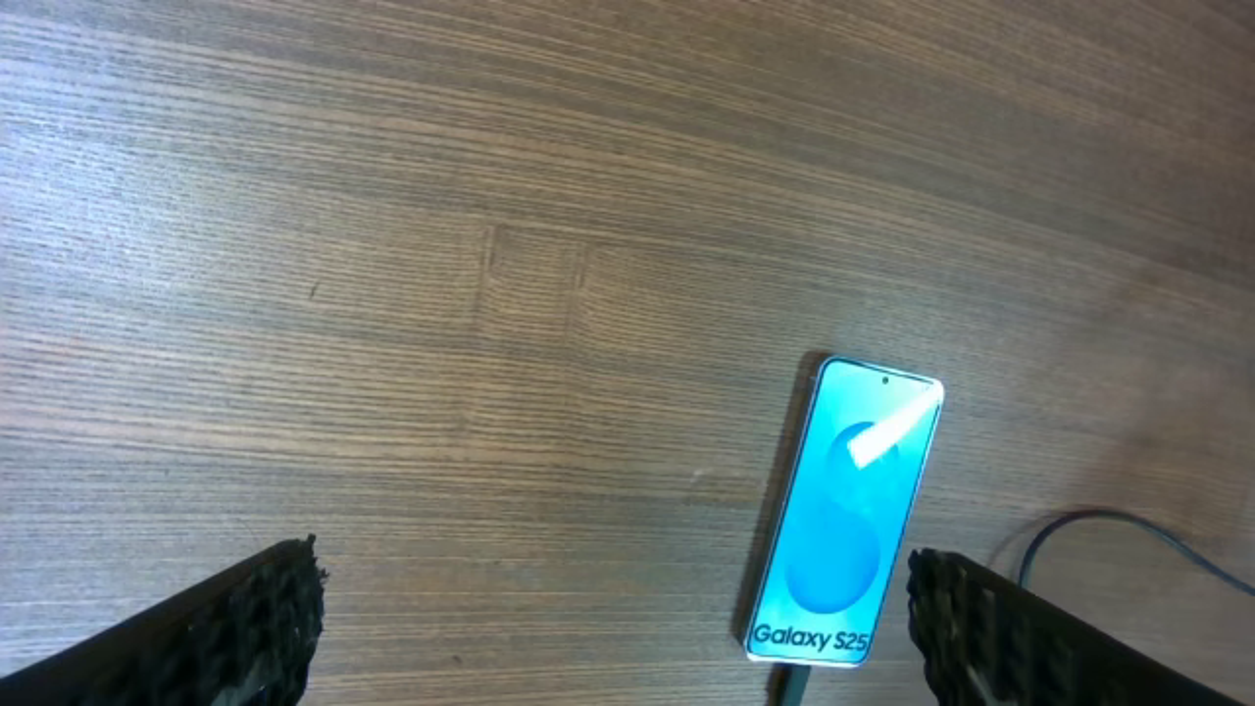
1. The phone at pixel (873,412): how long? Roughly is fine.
0.15 metres
